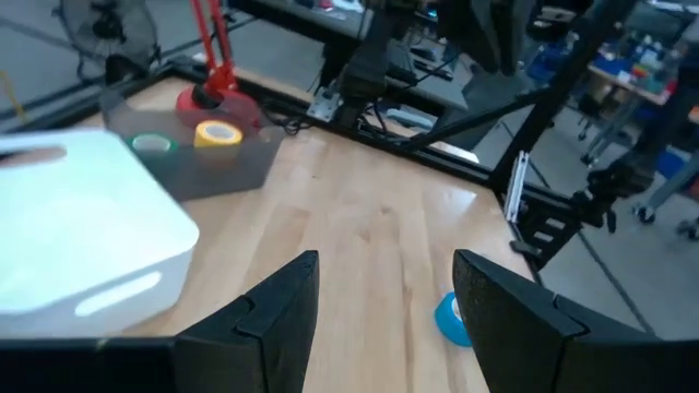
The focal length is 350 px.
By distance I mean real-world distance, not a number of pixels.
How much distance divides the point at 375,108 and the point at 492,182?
306mm

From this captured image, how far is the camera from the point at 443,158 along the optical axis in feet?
2.617

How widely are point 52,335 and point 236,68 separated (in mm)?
729

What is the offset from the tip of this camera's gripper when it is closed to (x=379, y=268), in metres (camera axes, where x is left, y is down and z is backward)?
(-0.026, 0.070, -0.355)

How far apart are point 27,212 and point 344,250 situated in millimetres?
321

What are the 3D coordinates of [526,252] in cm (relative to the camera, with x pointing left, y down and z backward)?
(-30.4, 9.1, -61.2)

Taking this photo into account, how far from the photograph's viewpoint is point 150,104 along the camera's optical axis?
59.3 centimetres

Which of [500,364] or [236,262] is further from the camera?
[236,262]

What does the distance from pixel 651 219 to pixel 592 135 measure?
1611mm

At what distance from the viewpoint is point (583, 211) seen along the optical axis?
0.805 m

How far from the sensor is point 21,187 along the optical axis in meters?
0.316

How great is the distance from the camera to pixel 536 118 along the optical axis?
0.694 m

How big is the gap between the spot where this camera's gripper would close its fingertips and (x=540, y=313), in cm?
5.1

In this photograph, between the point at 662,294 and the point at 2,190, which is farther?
the point at 662,294

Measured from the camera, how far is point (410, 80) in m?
1.007

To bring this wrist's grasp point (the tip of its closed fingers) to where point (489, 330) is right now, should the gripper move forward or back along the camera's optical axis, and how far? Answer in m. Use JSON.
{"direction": "back", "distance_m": 0.026}

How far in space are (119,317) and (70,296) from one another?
0.196ft

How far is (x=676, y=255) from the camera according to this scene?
117.97 inches

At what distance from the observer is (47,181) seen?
1.068 feet

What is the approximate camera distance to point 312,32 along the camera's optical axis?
0.963 metres

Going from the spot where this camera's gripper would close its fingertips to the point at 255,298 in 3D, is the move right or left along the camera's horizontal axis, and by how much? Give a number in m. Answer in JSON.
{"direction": "left", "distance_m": 0.030}

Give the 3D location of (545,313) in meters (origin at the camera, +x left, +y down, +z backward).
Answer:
(-0.036, 0.021, -0.065)

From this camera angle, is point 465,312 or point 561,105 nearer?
point 465,312

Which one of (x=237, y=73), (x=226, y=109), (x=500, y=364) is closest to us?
(x=500, y=364)

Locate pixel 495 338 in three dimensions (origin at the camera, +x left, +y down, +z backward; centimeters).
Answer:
(-3.3, 3.2, -8.1)

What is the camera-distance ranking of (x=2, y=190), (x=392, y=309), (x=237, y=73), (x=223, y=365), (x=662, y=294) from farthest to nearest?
(x=662, y=294) > (x=237, y=73) > (x=392, y=309) > (x=2, y=190) > (x=223, y=365)

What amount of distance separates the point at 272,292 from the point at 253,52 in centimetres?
366.7
